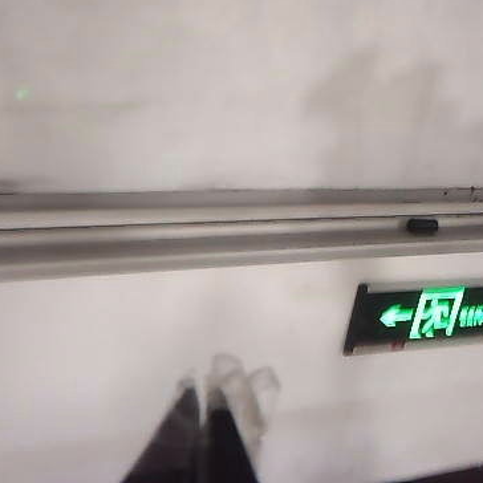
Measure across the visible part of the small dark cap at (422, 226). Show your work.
True size ≈ 3.7 cm
Opposite edges: (405, 226), (438, 226)
Size in pixels = 438 − 405 = 33 px
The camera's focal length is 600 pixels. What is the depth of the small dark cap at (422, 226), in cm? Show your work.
Distance = focal length × true size ÷ size in pixels = 600 × 3.7 ÷ 33 = 67.3 cm
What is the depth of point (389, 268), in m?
1.160
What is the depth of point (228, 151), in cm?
59.7
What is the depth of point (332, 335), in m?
1.183
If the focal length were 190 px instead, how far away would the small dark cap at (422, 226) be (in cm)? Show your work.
Distance = focal length × true size ÷ size in pixels = 190 × 3.7 ÷ 33 = 21.3 cm
